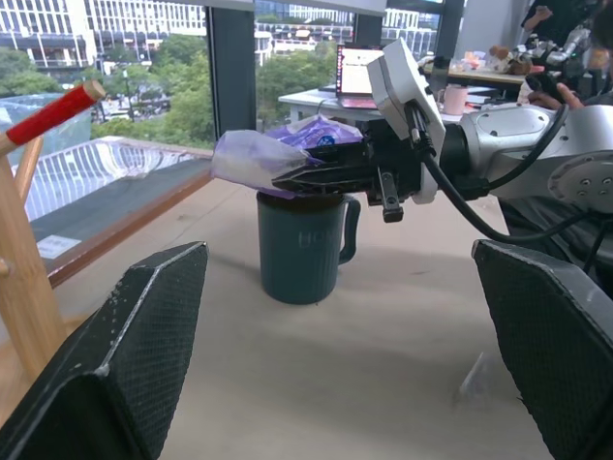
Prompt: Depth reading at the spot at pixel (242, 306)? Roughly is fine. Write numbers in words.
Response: Three hundred forty-four millimetres.

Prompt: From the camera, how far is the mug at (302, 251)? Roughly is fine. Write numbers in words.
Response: Three hundred twenty-eight millimetres.

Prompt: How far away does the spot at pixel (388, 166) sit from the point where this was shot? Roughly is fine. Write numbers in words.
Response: Two hundred sixty-two millimetres.

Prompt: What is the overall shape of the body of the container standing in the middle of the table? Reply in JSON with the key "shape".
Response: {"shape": "cylindrical"}

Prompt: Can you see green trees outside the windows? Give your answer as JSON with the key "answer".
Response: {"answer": "yes"}

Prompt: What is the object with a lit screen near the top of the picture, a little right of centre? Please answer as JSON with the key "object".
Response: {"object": "laptop"}

